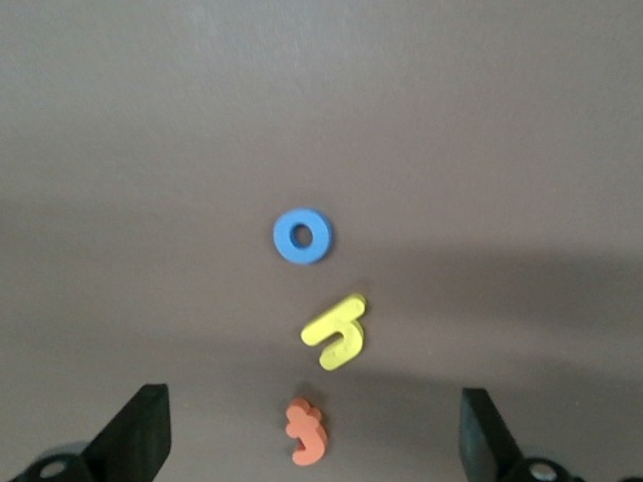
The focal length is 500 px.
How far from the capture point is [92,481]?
11.0cm

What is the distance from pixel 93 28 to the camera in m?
0.232

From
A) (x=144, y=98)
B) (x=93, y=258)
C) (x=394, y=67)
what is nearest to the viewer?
(x=394, y=67)

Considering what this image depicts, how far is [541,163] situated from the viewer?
20.5cm

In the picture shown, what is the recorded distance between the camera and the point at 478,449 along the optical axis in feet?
0.415

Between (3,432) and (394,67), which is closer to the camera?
(394,67)

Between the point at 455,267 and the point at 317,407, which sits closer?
the point at 455,267

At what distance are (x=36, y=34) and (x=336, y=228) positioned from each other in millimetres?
169

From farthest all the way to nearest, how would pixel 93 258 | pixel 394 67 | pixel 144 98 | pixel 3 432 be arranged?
pixel 3 432 → pixel 93 258 → pixel 144 98 → pixel 394 67

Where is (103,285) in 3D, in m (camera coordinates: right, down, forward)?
(-0.108, 0.022, 0.255)

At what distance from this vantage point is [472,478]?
0.133 meters

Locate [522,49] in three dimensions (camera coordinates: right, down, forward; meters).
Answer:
(0.083, -0.080, 0.198)

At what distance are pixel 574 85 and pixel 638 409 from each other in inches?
5.75

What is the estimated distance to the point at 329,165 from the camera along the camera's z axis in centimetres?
22.3

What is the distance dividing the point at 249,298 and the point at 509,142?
0.138 m

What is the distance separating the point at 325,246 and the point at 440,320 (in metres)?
0.062

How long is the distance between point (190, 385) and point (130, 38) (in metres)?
0.169

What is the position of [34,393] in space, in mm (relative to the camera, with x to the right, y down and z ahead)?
(-151, 80, 274)

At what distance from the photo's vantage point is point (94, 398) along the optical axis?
0.268m

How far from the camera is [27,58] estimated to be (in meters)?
0.240

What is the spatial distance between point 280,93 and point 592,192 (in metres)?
0.142

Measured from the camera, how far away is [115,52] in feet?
0.760

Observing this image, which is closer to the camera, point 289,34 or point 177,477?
point 289,34
